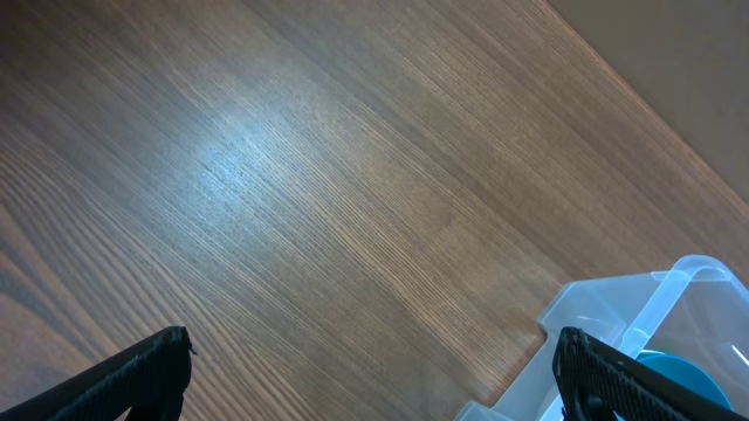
Q: How far is the container at [651, 304] laterally from where the fingertips are?
A: Right: 19 centimeters
Q: How far is the container at [651, 304] beyond where the jaws currently end, along the gripper axis?
A: Around 13 centimeters
